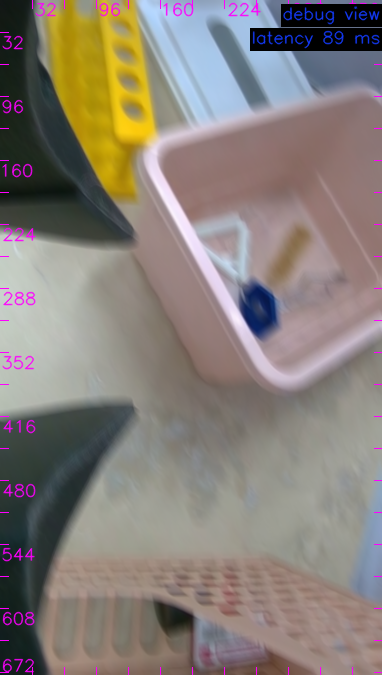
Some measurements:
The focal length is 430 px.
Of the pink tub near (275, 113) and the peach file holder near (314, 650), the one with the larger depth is the pink tub.
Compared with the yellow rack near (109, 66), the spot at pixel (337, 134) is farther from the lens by 0.083 m.
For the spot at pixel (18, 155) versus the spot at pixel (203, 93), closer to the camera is the spot at pixel (18, 155).
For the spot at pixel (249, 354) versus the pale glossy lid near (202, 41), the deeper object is the pale glossy lid near (202, 41).
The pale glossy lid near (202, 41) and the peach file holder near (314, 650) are 0.626 m apart.
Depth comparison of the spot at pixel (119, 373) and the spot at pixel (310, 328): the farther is the spot at pixel (310, 328).
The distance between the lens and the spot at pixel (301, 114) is 0.387 m.
